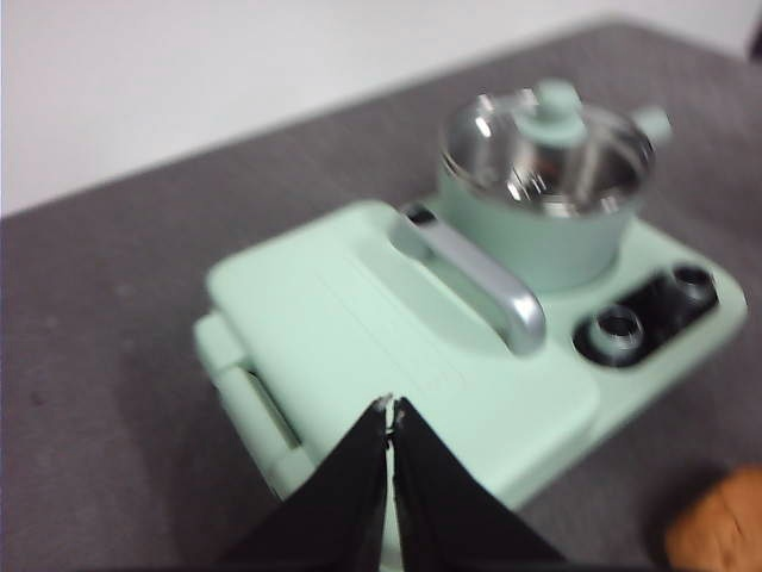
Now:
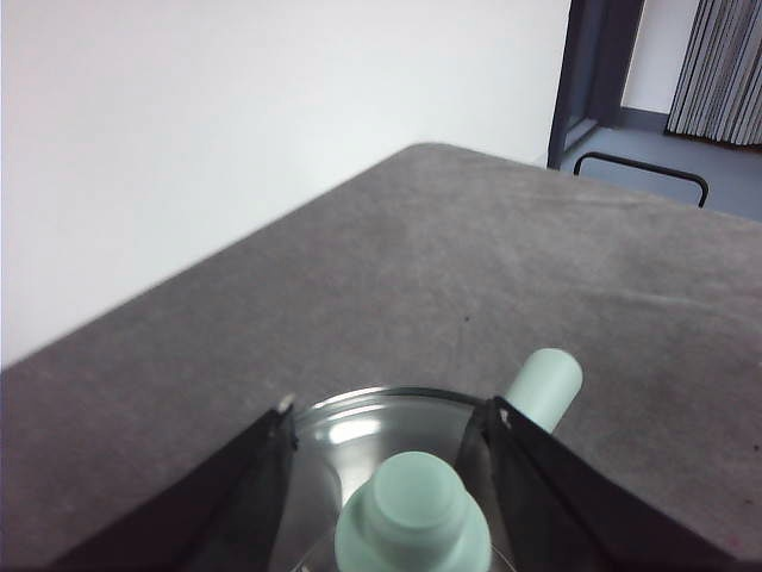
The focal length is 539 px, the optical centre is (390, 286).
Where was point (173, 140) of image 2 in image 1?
out of view
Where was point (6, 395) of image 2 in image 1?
[304, 126]
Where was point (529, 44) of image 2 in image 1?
out of view
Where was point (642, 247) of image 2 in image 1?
out of view
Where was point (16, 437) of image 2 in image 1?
[312, 145]
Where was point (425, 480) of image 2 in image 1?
[560, 90]
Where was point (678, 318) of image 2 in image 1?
out of view
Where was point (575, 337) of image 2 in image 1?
[689, 150]
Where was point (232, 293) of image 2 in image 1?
[439, 93]
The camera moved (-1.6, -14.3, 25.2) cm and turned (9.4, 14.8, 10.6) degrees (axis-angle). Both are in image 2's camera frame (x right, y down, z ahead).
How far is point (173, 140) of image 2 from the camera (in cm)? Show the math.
Same point in image 1: out of view, so can't triangulate
Depth ≈ 51.9 cm
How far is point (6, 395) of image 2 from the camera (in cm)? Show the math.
Same point in image 1: (304, 126)
Lens distortion: small
With the camera's turn undone = (304, 126) rotated by (-9.4, -14.8, -10.6) degrees = (135, 242)
Parallax in y = 242 - 395 = -153 px
Pixels from centre = 242 - 286 = -44 px
Depth = (focal length × move down - pixels from centre × move ahead) / parallax = (539 × (-14.3) - (-44) × 25.2) / (-153) = (-7707.7 - (-1108.8)) / (-153) = -6598.9 / (-153) = 43.1 cm
